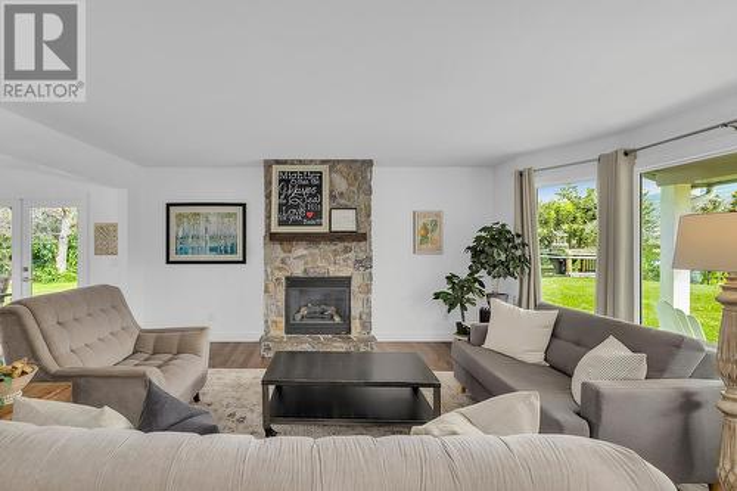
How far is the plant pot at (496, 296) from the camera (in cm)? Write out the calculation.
Endpoints: (486, 300), (508, 294)
Real span: about 28.6 cm
Apparent span = sqrt((508 - 486)^2 + (300 - 294)^2) = 23 px
Focal length: about 410 px
Depth = focal length * real span / apparent span = 410 * 28.6 / 23 = 509.8 cm
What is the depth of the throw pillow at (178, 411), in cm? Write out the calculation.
Endpoints: (141, 412), (219, 431)
Real span: about 22.9 cm
Apparent span = sqrt((219 - 141)^2 + (431 - 412)^2) = 80 px
Depth = focal length * real span / apparent span = 410 * 22.9 / 80 = 117.4 cm
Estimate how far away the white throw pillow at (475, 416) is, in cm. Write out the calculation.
Endpoints: (411, 427), (540, 418)
Real span: about 37.3 cm
Apparent span = sqrt((540 - 411)^2 + (427 - 418)^2) = 129 px
Depth = focal length * real span / apparent span = 410 * 37.3 / 129 = 118.6 cm
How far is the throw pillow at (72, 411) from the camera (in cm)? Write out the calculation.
Endpoints: (12, 408), (130, 422)
Real span: about 33.0 cm
Apparent span = sqrt((130 - 12)^2 + (422 - 408)^2) = 119 px
Depth = focal length * real span / apparent span = 410 * 33.0 / 119 = 113.7 cm
